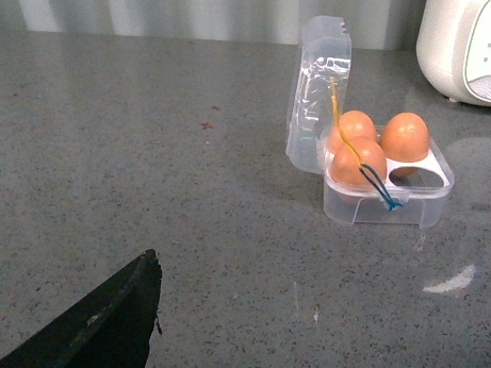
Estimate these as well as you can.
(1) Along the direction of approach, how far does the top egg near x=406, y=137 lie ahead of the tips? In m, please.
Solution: 0.237 meters
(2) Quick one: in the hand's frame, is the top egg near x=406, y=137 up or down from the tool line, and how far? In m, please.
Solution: Down by 0.076 meters
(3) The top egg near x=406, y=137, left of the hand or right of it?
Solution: Right
